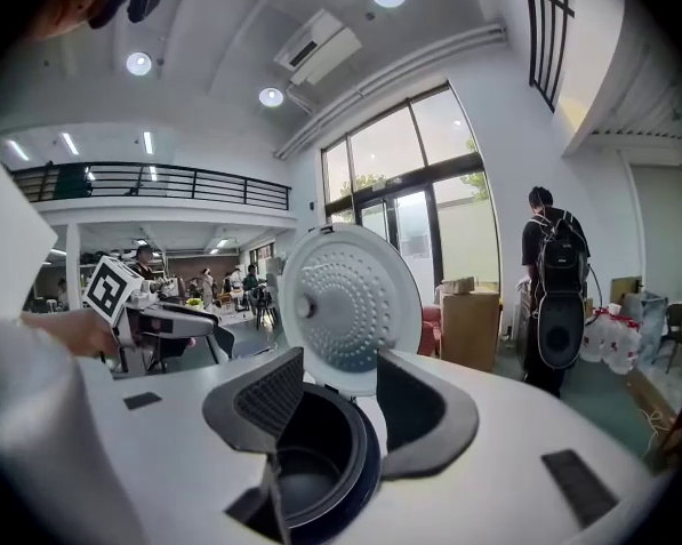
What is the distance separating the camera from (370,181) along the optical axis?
3.354m

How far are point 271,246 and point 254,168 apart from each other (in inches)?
109.29

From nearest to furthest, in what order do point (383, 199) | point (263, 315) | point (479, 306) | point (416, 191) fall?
point (479, 306) → point (416, 191) → point (383, 199) → point (263, 315)

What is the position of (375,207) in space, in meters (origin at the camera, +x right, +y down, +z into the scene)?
(0.700, -1.326, 3.346)

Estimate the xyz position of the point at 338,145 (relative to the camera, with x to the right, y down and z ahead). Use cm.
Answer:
(-6.0, -327.8, 384.5)

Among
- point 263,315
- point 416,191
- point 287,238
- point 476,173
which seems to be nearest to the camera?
point 476,173

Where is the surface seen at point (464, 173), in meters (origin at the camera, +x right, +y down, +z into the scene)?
(1.955, -1.553, 2.143)

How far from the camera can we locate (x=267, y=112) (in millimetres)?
3514

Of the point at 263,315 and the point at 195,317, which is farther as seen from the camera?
the point at 263,315

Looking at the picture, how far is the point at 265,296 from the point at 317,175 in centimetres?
321.8

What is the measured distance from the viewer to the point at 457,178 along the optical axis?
226.5 centimetres

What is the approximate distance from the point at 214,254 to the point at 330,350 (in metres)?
8.101

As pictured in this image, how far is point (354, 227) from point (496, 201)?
2780 millimetres

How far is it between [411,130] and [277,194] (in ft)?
12.444

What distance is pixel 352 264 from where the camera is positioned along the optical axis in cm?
24.1

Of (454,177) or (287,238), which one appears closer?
(454,177)

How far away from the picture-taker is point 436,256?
264.9 cm

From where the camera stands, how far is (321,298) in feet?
0.932

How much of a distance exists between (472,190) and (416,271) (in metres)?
1.639

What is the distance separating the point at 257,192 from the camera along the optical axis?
13.505 feet

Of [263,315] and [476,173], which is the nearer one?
[476,173]

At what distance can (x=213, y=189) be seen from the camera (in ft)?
10.715

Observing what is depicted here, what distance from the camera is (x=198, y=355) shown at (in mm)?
2005
